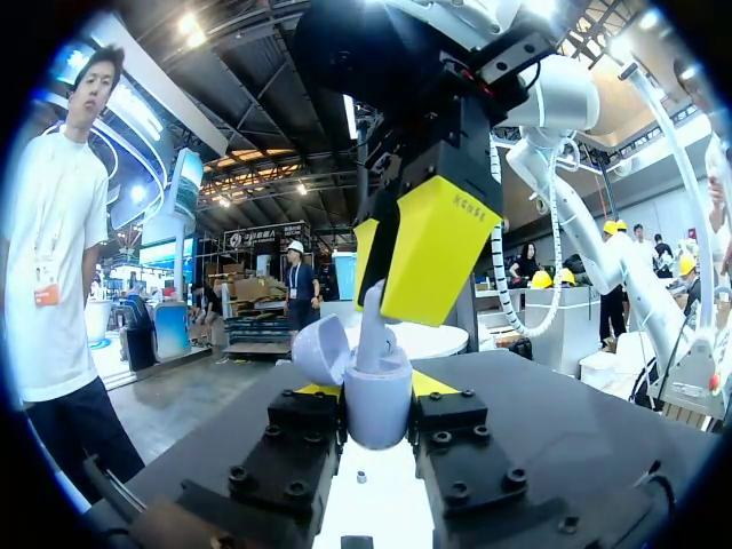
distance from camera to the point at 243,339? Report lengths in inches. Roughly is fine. That's 108 inches.
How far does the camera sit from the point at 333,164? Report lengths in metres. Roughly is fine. 5.27 metres, roughly.
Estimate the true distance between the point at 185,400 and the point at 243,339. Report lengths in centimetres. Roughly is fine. approx 145 centimetres
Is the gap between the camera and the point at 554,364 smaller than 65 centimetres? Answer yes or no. no
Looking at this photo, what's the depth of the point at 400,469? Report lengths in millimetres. Maybe 197 millimetres.
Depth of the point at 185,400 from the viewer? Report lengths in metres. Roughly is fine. The depth is 1.31 metres.
